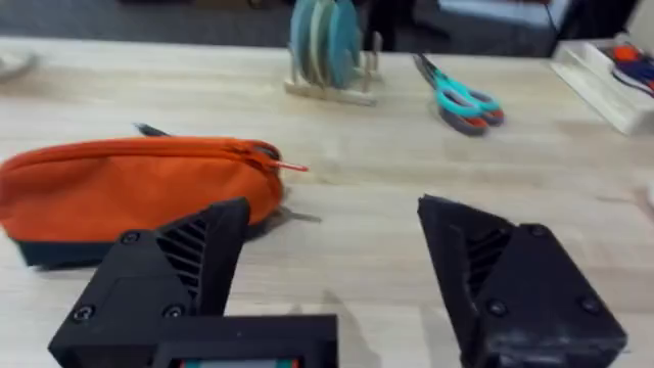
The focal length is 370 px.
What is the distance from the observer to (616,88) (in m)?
0.506

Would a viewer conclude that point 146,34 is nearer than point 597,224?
No

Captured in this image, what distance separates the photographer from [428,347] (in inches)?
11.35

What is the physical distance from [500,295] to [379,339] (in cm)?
20.0

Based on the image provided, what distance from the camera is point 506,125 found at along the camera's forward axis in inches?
19.32

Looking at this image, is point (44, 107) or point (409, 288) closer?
point (409, 288)

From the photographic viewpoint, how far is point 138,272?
0.406 ft

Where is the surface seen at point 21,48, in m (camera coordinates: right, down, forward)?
(-0.494, -0.208, 0.596)

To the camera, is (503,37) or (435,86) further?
(503,37)

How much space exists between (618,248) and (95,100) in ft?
2.094

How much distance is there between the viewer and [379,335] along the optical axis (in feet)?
0.963

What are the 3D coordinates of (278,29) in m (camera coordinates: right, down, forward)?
(-0.386, -1.090, 2.722)

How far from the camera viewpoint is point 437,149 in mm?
452

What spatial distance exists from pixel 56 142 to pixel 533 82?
0.656m

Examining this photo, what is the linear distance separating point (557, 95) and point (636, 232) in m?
0.249

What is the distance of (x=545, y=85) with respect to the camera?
1.848 feet

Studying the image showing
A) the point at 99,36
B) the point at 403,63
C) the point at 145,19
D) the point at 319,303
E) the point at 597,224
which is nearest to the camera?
the point at 319,303

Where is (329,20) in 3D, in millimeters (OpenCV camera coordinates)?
(-2, -199, 472)

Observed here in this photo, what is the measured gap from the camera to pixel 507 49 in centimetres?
256.5

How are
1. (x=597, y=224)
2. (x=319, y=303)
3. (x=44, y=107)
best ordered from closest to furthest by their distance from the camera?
(x=319, y=303)
(x=597, y=224)
(x=44, y=107)

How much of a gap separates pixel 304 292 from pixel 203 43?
2.573m

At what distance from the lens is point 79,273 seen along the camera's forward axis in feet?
1.059

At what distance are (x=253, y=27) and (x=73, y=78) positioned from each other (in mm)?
2404
